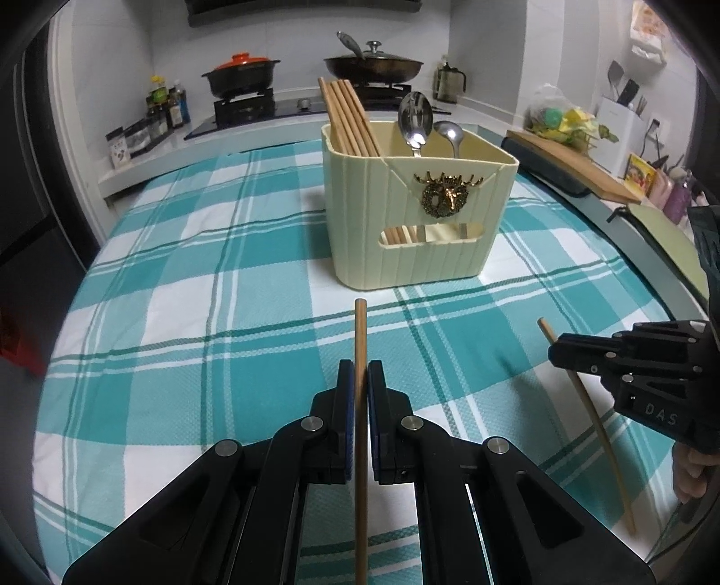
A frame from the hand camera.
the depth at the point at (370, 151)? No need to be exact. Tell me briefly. It's roughly 243 mm from the lens.
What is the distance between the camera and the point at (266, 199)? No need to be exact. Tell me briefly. Looks like 370 mm.
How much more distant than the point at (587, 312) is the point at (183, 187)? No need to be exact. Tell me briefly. About 198 mm.
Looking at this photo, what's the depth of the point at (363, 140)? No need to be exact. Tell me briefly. About 243 mm.
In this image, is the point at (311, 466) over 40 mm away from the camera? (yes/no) Yes
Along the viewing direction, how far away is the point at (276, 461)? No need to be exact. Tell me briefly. 59 mm, roughly.
